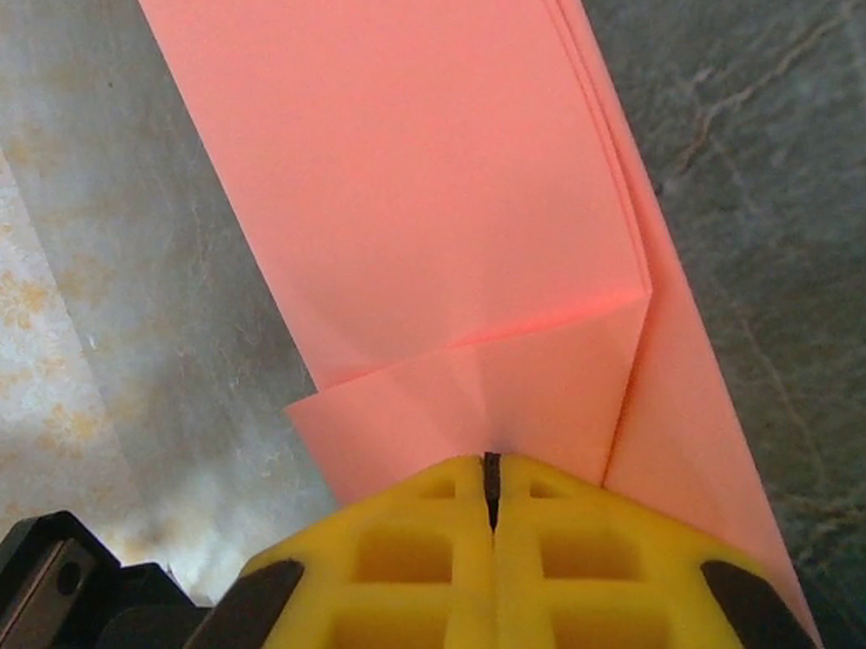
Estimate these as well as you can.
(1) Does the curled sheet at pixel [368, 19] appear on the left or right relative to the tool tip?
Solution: left
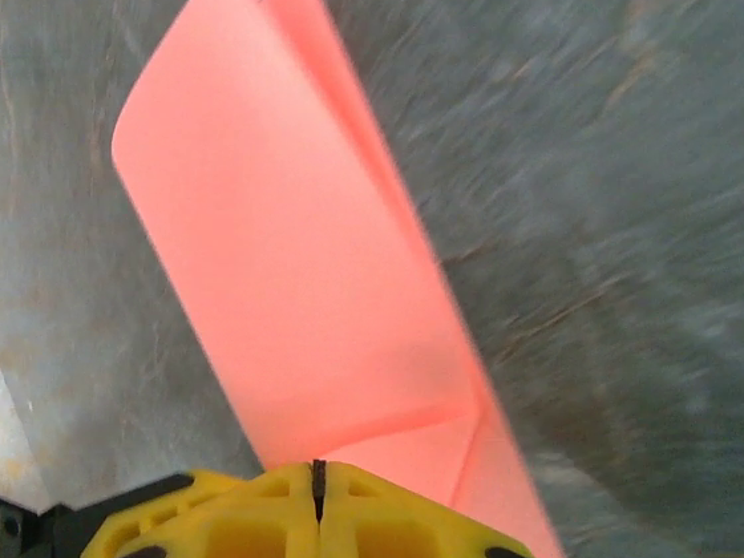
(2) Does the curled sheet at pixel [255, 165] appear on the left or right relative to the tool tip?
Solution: left
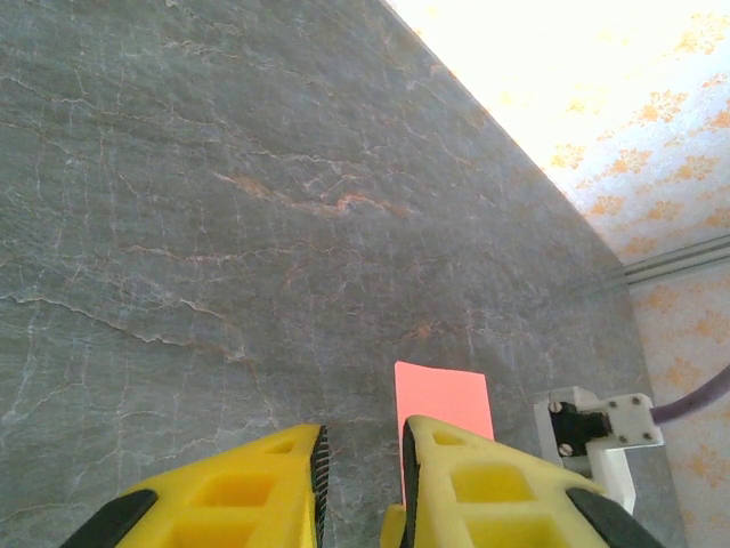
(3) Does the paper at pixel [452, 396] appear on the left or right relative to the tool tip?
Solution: right
